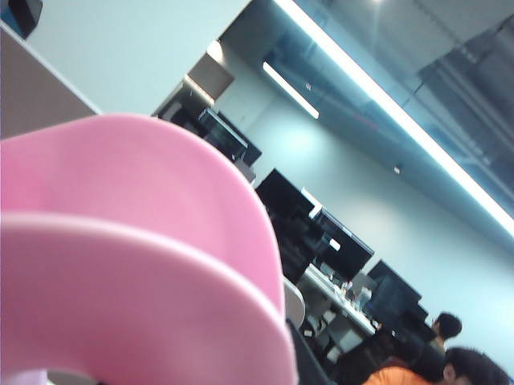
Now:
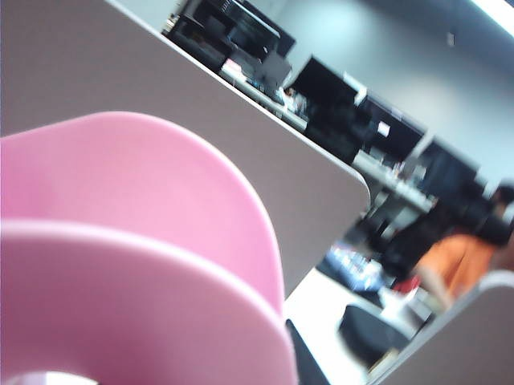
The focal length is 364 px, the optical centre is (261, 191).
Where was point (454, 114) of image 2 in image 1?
[398, 239]
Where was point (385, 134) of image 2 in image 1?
[336, 251]
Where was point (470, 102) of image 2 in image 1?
[412, 230]
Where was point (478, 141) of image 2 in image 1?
[419, 267]
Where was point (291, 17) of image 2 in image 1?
[259, 132]
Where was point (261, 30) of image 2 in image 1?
[231, 140]
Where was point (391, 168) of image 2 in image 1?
[339, 286]
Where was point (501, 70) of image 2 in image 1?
[439, 206]
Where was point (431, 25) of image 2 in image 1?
[380, 159]
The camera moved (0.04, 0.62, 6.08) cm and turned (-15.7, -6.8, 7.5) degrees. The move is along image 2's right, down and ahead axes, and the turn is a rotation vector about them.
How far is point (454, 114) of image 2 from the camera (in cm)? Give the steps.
In image 1: (398, 239)
Lens distortion: small
Without the rotation = (398, 239) rotated by (15.7, 6.8, -7.5) degrees = (450, 116)
Disparity in x = 450 - 454 = -4 px, too small to triangulate
Depth by eye ≈ 439.8 cm
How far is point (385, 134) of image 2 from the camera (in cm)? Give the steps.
In image 1: (336, 251)
Lens distortion: small
Without the rotation = (336, 251) rotated by (15.7, 6.8, -7.5) degrees = (383, 137)
Disparity in y = 137 - 134 = 3 px, too small to triangulate
Depth by eye ≈ 308.8 cm
